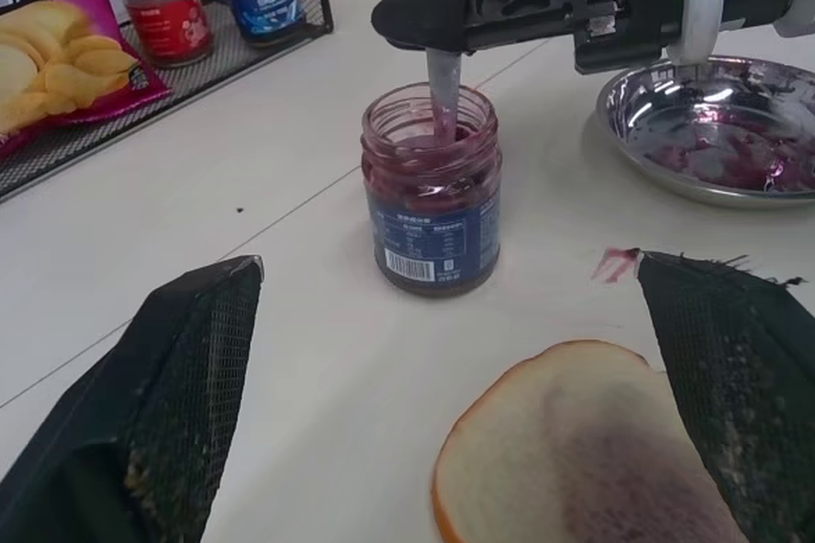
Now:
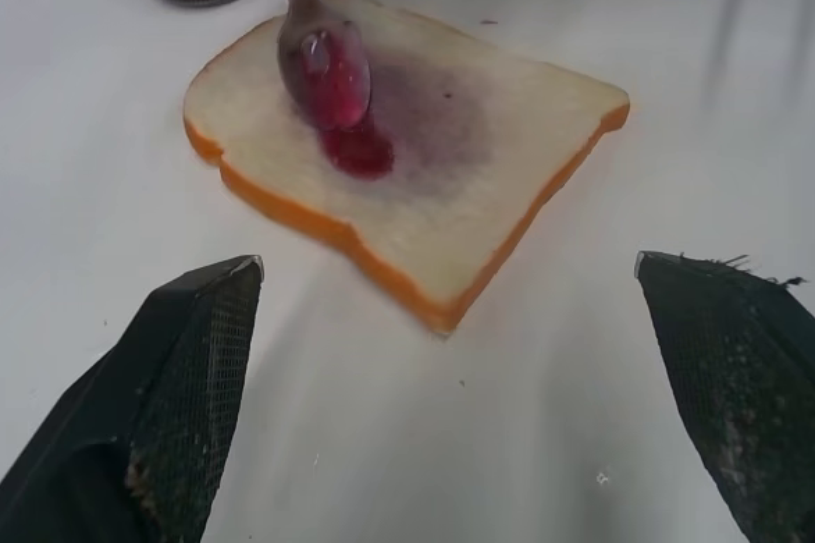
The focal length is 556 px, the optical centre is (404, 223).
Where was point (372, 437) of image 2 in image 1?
out of view
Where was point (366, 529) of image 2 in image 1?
out of view
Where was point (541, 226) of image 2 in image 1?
out of view
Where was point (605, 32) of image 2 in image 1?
out of view
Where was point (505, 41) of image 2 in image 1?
hidden
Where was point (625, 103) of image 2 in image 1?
out of view
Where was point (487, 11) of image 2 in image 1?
hidden
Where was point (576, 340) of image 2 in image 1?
out of view
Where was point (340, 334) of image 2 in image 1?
out of view
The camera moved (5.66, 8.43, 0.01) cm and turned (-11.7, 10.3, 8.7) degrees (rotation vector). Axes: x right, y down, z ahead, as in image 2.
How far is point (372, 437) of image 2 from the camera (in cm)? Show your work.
In image 1: out of view, so can't triangulate
Depth: about 14.0 cm
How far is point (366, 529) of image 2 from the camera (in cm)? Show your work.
In image 1: out of view, so can't triangulate
Depth: about 12.7 cm
